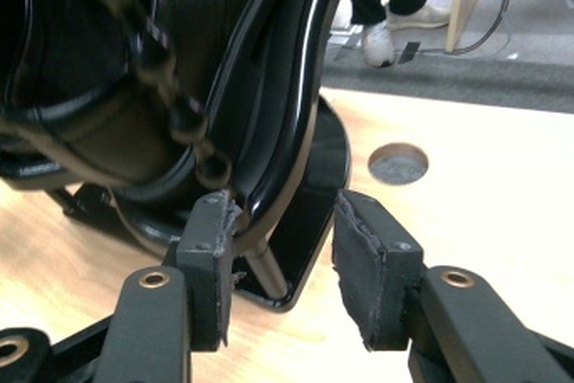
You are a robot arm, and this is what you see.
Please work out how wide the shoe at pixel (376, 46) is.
0.11 metres
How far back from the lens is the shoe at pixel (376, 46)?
1.42 metres
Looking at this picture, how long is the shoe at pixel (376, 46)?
0.17 metres
